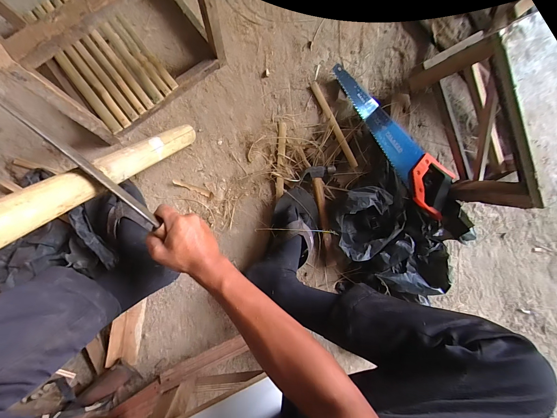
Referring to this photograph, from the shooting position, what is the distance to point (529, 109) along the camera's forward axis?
44.3cm

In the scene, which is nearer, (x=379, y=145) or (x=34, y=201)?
(x=34, y=201)

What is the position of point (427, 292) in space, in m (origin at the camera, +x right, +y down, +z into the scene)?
(0.330, 0.185, 0.578)

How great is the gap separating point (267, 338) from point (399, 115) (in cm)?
59.7

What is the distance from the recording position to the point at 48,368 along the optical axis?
0.34 metres

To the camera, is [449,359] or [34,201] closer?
[34,201]

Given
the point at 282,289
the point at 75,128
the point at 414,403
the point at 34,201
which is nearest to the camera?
the point at 34,201

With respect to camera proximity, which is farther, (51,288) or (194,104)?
(194,104)

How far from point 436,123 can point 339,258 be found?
0.44 metres

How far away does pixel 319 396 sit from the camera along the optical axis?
29.3 centimetres

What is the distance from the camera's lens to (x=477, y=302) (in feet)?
2.30

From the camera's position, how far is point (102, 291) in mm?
412

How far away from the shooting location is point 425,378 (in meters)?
0.37

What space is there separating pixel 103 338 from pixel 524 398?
74.1cm

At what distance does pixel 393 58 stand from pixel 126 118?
0.66 metres

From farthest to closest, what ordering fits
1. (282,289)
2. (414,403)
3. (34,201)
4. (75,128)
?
(75,128), (282,289), (414,403), (34,201)

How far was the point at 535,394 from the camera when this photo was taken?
32.4 centimetres

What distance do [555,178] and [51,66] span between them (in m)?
1.01

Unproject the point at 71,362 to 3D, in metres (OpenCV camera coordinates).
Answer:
(-0.468, 0.347, 0.591)

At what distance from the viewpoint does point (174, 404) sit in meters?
0.46

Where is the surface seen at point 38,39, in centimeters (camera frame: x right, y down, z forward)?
(-30.3, -21.4, 33.1)

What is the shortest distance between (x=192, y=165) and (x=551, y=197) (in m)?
0.71

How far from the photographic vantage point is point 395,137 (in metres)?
0.64
